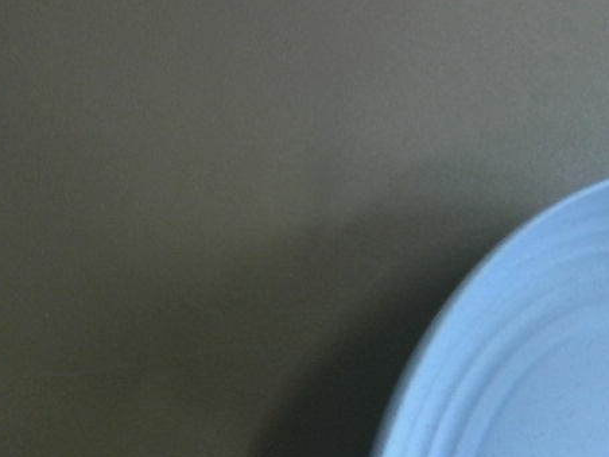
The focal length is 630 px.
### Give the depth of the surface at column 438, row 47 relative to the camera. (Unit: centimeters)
It's about 20.6 centimeters away.

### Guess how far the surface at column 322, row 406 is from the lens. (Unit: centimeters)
Maybe 18.4 centimeters.

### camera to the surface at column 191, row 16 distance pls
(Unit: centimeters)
18.6 centimeters or so.

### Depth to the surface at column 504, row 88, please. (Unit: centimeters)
About 21.1 centimeters from the camera.

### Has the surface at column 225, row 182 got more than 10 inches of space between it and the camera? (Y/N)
N

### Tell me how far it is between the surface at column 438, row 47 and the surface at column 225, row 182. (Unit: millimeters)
I get 83 millimeters.

